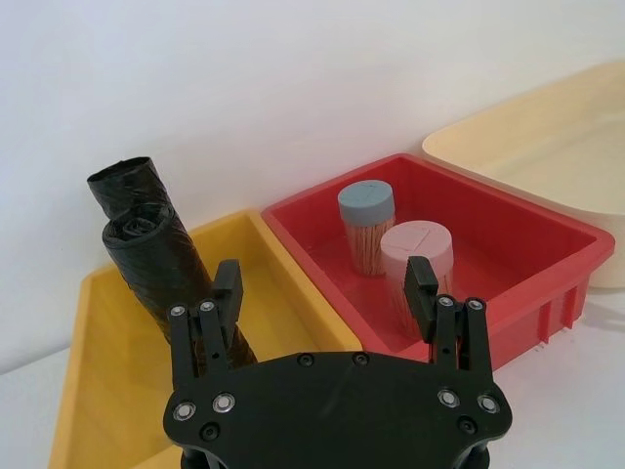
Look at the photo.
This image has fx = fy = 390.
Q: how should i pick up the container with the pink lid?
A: grip it gently around the sides and keep it upright
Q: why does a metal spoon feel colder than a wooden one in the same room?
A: metal conducts heat away from your hand faster than wood does.
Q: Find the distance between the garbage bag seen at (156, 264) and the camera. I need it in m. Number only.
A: 0.207
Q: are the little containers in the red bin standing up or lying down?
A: standing upright
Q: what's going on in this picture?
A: a black gripper is held in front of a yellow bin with black plastic rolls, a red bin with two containers of thin sticks, and a cream tray, all by a white wall.
